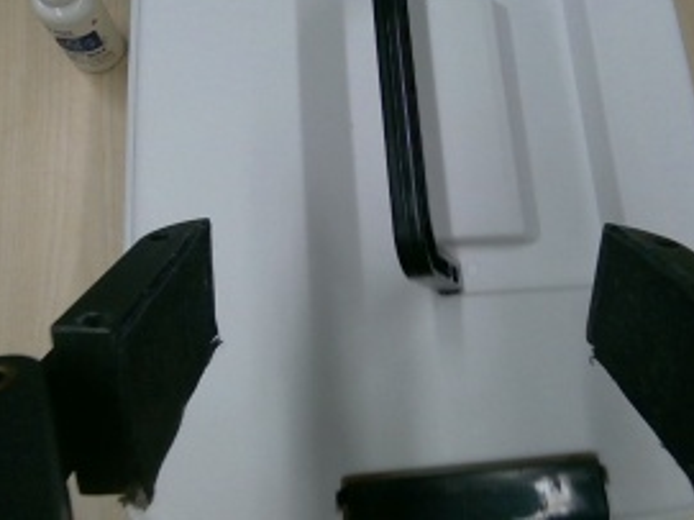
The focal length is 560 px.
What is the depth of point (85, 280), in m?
0.285
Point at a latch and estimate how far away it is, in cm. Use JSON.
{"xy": [469, 490], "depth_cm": 14.2}
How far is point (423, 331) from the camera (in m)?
0.150
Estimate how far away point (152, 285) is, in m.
0.076
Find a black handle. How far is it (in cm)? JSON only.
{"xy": [403, 98], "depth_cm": 12.7}
